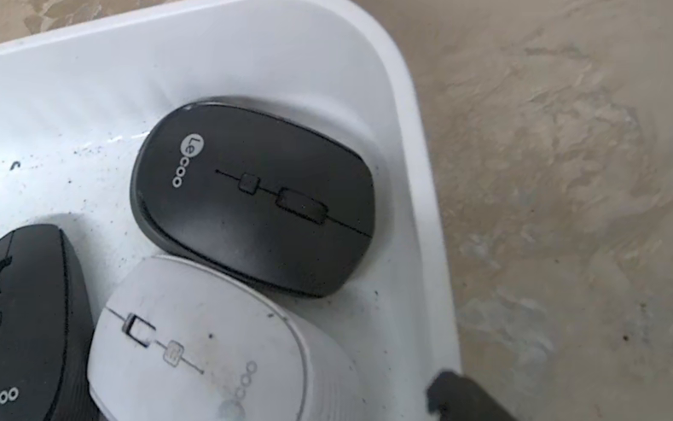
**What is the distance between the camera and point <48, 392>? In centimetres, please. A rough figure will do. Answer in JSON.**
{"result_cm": 20}

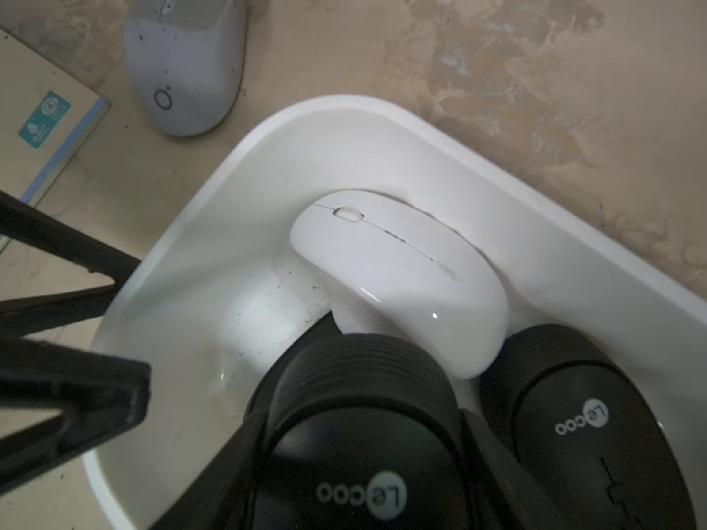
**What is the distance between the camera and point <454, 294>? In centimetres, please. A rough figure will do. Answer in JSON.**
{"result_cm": 13}

